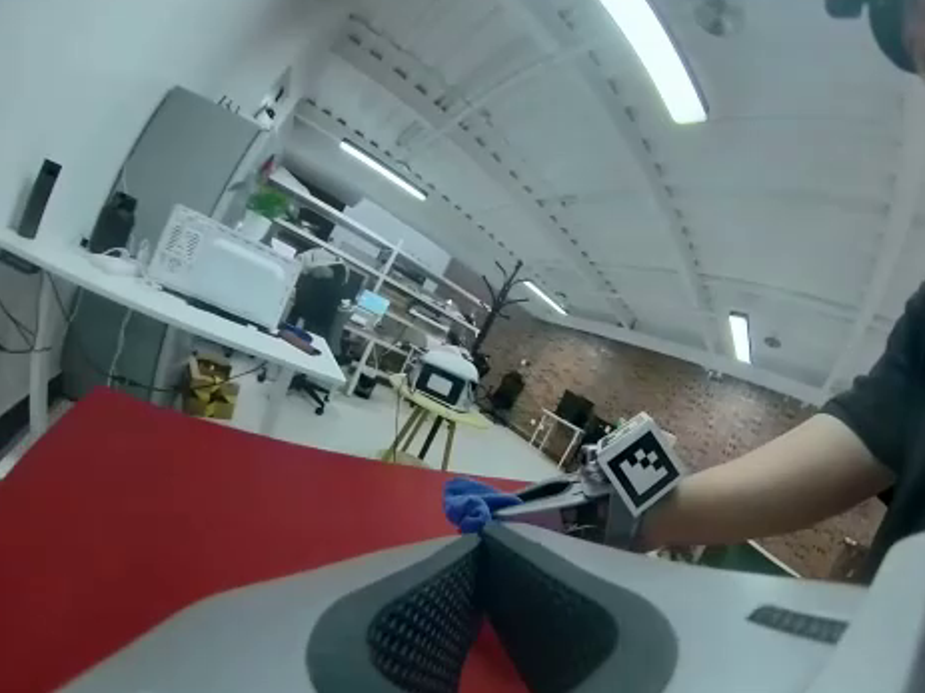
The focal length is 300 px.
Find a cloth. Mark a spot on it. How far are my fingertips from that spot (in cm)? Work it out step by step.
Where the fingertips would meet: at (502, 524), depth ≈ 11.0 cm
Cloth: at (470, 504), depth ≈ 29.0 cm
Forward = object depth - fingertip depth = 29.0 - 11.0 = 18.0 cm
Right of the fingertips ≈ -1.9 cm
Down from the fingertips ≈ 6.5 cm
Straight-line distance = sqrt(forward^2 + right^2 + down^2) = sqrt(18.0^2 + (-1.9)^2 + 6.5^2) = 19.2 cm
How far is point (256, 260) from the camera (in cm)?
78.4
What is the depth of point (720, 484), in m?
0.26
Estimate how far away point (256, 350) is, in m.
0.71
